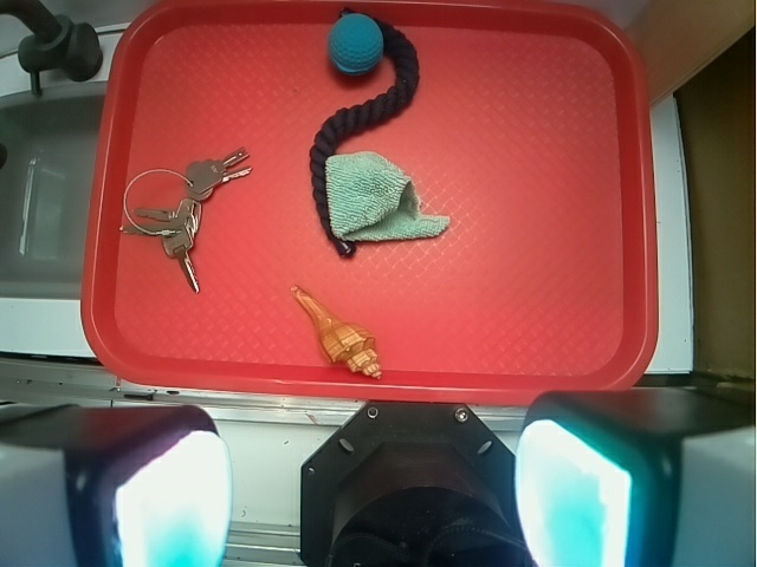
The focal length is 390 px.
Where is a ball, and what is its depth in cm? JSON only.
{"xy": [356, 44], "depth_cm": 27.0}
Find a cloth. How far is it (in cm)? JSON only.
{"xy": [376, 201], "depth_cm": 25.1}
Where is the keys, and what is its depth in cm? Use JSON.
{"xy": [179, 213], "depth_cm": 29.3}
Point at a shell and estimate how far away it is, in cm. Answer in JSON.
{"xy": [341, 338], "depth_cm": 26.5}
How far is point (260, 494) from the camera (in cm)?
27.9
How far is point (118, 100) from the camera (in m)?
0.29
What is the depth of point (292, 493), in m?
0.28
